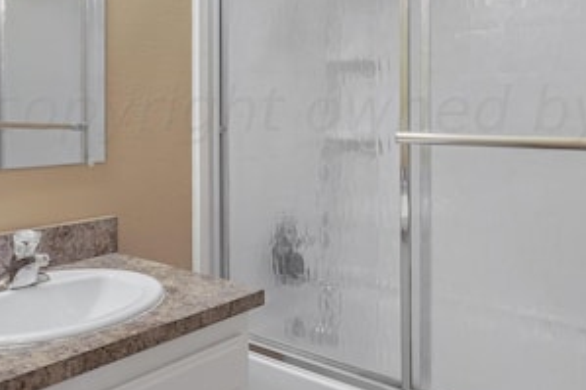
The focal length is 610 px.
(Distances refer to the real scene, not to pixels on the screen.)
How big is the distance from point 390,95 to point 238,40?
22.9 inches

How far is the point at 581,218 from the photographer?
168 centimetres

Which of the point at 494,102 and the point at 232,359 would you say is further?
the point at 494,102

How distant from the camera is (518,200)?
1.77m

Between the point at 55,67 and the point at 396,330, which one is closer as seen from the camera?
the point at 55,67

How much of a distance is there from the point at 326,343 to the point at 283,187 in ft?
1.74

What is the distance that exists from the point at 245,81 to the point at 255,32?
175 mm

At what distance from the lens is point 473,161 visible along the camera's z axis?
5.88ft

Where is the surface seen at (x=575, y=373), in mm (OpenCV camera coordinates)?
(743, 461, 1753)

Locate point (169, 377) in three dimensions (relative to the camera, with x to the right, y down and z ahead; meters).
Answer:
(-0.24, 0.34, 1.20)

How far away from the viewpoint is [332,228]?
2.03m

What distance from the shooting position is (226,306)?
1294 mm

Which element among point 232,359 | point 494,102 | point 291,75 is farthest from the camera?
point 291,75

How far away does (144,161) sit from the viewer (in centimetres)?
186

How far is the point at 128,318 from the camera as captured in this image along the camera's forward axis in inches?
46.2

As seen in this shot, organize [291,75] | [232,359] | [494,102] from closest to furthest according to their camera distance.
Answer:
[232,359], [494,102], [291,75]

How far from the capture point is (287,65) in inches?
80.5

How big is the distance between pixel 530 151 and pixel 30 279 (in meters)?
1.32

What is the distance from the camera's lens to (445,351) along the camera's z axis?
187 centimetres

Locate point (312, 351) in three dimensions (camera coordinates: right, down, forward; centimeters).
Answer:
(6, 51, 211)

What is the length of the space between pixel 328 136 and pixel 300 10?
44 centimetres

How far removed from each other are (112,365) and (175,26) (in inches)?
46.1
